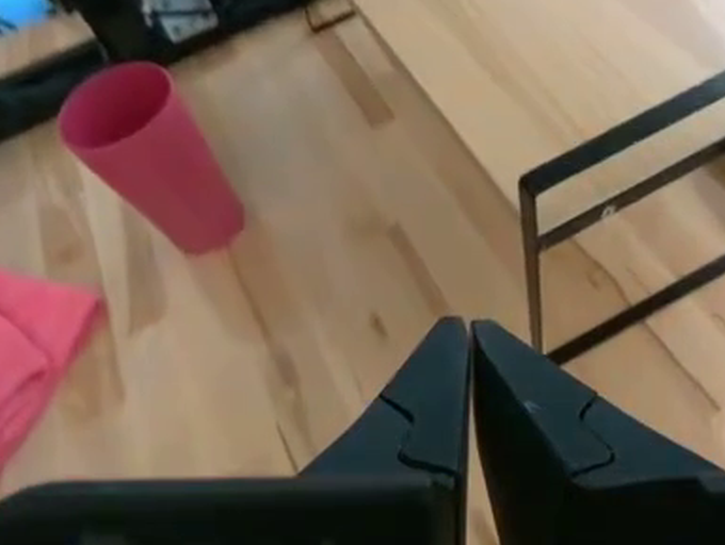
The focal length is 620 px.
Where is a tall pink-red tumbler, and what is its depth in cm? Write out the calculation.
Pixel: (181, 174)
Endpoints: (97, 73), (198, 253)
Size in the image = √((198 - 97)² + (253 - 73)²) = 206 px
True size ≈ 14.1 cm
Depth = focal length · true size / size in the image = 620 · 14.1 / 206 = 42.4 cm
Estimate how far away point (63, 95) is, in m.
0.58
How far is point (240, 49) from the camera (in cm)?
60.2
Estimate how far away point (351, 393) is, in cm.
39.0
